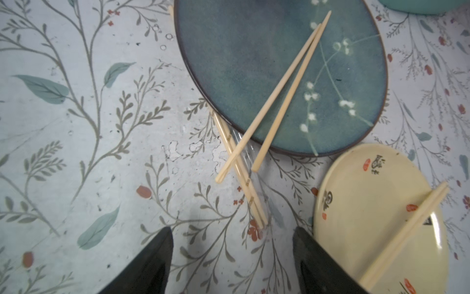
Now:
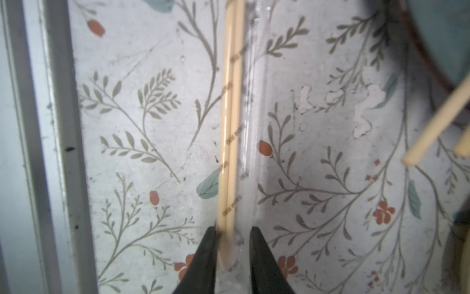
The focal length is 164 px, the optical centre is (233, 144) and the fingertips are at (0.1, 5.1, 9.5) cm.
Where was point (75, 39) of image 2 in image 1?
out of view
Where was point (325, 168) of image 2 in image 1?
[199, 200]
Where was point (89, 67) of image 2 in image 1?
out of view
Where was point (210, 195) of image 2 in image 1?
[92, 245]
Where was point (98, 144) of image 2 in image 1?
out of view
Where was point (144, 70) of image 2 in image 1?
[33, 143]
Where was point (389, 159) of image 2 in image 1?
[248, 185]
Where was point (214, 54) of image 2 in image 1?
[98, 127]
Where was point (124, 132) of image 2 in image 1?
[4, 197]
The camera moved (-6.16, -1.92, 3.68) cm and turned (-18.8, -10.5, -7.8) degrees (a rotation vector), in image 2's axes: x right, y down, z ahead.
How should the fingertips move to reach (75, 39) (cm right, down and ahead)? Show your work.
Same point in image 1: out of view, so can't triangulate
Depth by eye ≈ 8.2 cm
Right of the camera ≈ -8.0 cm
Down from the camera ≈ -4.9 cm
From the fingertips = (right, down, depth) - fingertips = (-8.0, -4.9, 8.2) - (0.1, 5.1, 9.5) = (-8.1, -10.0, -1.3) cm
If I closed now, would that point be between the fingertips? no
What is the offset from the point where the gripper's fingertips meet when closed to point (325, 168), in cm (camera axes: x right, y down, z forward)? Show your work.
Same point in image 1: (199, 200)
Lens distortion: small
With the camera's turn undone = (199, 200) rotated by (18.8, 10.5, 7.8) degrees = (227, 141)
Shift in x = 227 - 325 = -98 px
Pixels from centre = 227 - 233 = -6 px
Depth = (focal length × move right - pixels from centre × move ahead) / shift = (164 × (-6.16) - (-6) × 3.68) / (-98) = (-1010.24 - (-22.08)) / (-98) = -988.16 / (-98) = 10.1 cm
Right of the camera = (x - centre x) × depth / focal length = (325 - 233) × 10.1 / 164 = 5.7 cm
Down from the camera = (y - centre y) × depth / focal length = (168 - 144) × 10.1 / 164 = 1.5 cm
From the fingertips = (right, down, depth) - fingertips = (5.7, 1.5, 10.1) - (0.1, 5.1, 9.5) = (5.6, -3.6, 0.6) cm
If I closed now, would that point be between the fingertips? no
